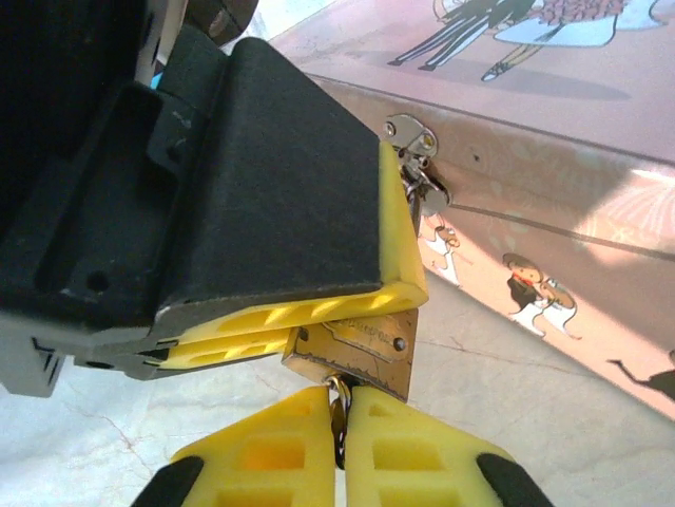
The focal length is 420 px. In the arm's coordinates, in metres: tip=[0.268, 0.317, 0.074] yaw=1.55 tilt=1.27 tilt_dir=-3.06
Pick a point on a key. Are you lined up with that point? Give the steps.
Key: pixel (338, 398)
Where the gripper would land, going straight down: (339, 411)
Offset right in the picture: about 0.003 m
Offset up in the picture: about -0.003 m
Picture right, in the arm's axes = (cos(yaw), sin(yaw)) = (cos(1.55), sin(1.55)) = (0.021, 1.000)
Picture up, in the arm's axes = (-sin(yaw), cos(yaw)) = (-1.000, 0.021)
Move = offset right * picture right + offset up * picture up = 0.003 * (0.021, 1.000) + (-0.003) * (-1.000, 0.021) = (0.003, 0.003) m
Goal = tip + move = (0.268, 0.317) + (0.003, 0.003) = (0.271, 0.320) m
Distance to move = sqrt(0.003^2 + 0.003^2) = 0.004 m
Lined up (within 0.02 m)? 0.004 < 0.02, so yes
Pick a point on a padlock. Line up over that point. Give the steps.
Padlock: pixel (358, 353)
Where the gripper would land, going straight down: (339, 411)
Offset right in the picture: about 0.008 m
Offset up in the picture: about 0.008 m
Picture right, in the arm's axes = (cos(yaw), sin(yaw)) = (cos(1.55), sin(1.55)) = (0.021, 1.000)
Picture up, in the arm's axes = (-sin(yaw), cos(yaw)) = (-1.000, 0.021)
Move = offset right * picture right + offset up * picture up = 0.008 * (0.021, 1.000) + 0.008 * (-1.000, 0.021) = (-0.008, 0.008) m
Goal = tip + move = (0.268, 0.317) + (-0.008, 0.008) = (0.260, 0.325) m
Distance to move = sqrt((-0.008)^2 + 0.008^2) = 0.011 m
Already lined up (within 0.02 m)? 0.011 < 0.02, so yes
